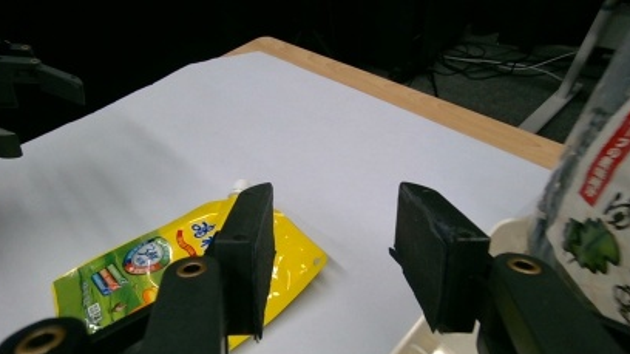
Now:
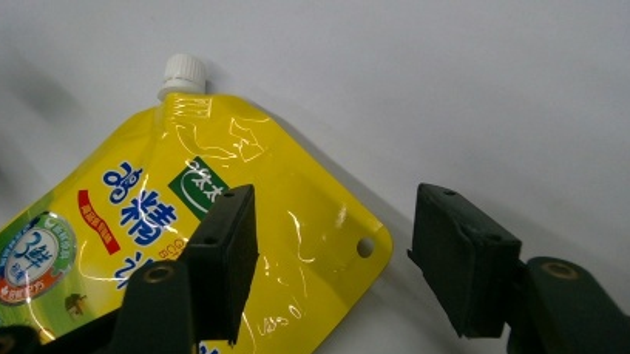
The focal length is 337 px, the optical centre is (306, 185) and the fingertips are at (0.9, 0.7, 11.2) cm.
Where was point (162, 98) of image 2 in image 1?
[229, 196]
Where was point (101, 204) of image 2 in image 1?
[188, 238]
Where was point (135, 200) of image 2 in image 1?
[210, 236]
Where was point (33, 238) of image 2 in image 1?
[150, 247]
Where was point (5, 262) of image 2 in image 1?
[131, 256]
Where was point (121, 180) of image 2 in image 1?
[201, 228]
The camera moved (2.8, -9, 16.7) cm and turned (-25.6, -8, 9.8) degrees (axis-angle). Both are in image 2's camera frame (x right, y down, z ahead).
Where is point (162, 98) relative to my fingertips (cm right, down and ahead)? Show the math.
Match in image 1: (229, 196)
Lens distortion: small
Without the rotation = (229, 196) rotated by (25.6, 8, -9.8) degrees = (263, 49)
Disparity in x = 263 − 162 = 101 px
Pixels from centre = 263 − 306 = -43 px
Depth = (focal length × move right − pixels from centre × move ahead) / disparity = (337 × 2.8 − (-43) × 16.7) / 101 = (943.6 − (-718.1)) / 101 = 1661.7 / 101 = 16.5 cm
Right of the camera = (x − centre x) × depth / focal length = (162 − 306) × 16.5 / 337 = -7.1 cm
Down from the camera = (y − centre y) × depth / focal length = (98 − 185) × 16.5 / 337 = -4.3 cm
Offset = (right, down, depth) − fingertips = (-7.1, -4.3, 16.5) − (0.9, 0.7, 11.2) = (-8.0, -5.0, 5.3) cm
Between the fingers? no
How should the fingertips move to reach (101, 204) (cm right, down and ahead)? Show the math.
Match in image 1: (188, 238)
Lens distortion: small
Without the rotation = (188, 238) rotated by (25.6, 8, -9.8) degrees = (235, 101)
Disparity in x = 235 − 101 = 134 px
Pixels from centre = 235 − 306 = -71 px
Depth = (focal length × move right − pixels from centre × move ahead) / disparity = (337 × 2.8 − (-71) × 16.7) / 134 = (943.6 − (-1185.7)) / 134 = 2129.3 / 134 = 15.9 cm
Right of the camera = (x − centre x) × depth / focal length = (101 − 306) × 15.9 / 337 = -9.7 cm
Down from the camera = (y − centre y) × depth / focal length = (204 − 185) × 15.9 / 337 = 0.9 cm
Offset = (right, down, depth) − fingertips = (-9.7, 0.9, 15.9) − (0.9, 0.7, 11.2) = (-10.6, 0.2, 4.7) cm
Between the fingers? no
